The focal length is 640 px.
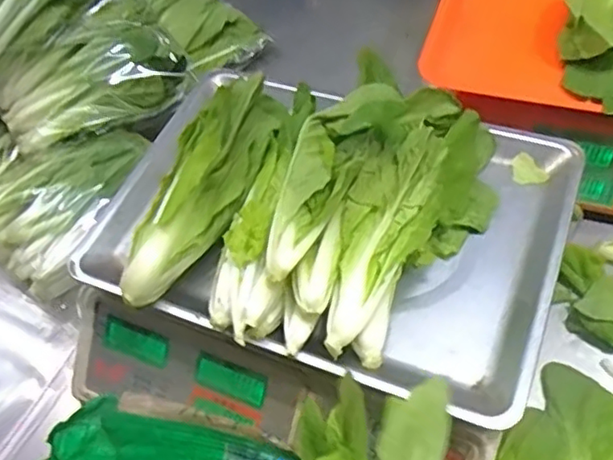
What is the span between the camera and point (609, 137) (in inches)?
21.27

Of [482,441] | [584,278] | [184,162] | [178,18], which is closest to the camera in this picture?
[482,441]

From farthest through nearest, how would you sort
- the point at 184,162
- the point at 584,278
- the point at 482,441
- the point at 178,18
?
the point at 178,18 > the point at 584,278 > the point at 184,162 > the point at 482,441

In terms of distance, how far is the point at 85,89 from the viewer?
2.033 ft

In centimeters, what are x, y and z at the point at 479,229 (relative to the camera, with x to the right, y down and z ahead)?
(12.9, 0.0, 47.6)

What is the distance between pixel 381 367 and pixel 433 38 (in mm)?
305

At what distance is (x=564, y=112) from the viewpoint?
1.777 ft

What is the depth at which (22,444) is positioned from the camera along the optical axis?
510mm

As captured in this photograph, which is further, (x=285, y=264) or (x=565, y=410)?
(x=565, y=410)

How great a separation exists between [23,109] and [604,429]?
0.589 m

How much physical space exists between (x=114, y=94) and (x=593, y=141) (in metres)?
0.446

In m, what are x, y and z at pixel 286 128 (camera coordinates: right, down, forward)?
(-0.015, -0.075, 0.473)

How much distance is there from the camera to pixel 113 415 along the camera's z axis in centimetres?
49.2

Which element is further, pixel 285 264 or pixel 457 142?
pixel 457 142

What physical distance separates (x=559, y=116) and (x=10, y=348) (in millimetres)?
516

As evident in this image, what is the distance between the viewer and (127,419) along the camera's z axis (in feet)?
1.605

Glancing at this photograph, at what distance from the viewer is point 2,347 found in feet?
1.827

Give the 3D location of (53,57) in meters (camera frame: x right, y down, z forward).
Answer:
(-0.245, -0.167, 0.619)

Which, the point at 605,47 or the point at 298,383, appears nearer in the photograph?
the point at 298,383

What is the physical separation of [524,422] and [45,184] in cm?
44.9

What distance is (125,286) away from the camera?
0.437 metres

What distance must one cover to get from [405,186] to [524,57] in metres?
0.203

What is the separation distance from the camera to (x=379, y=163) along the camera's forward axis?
0.472m
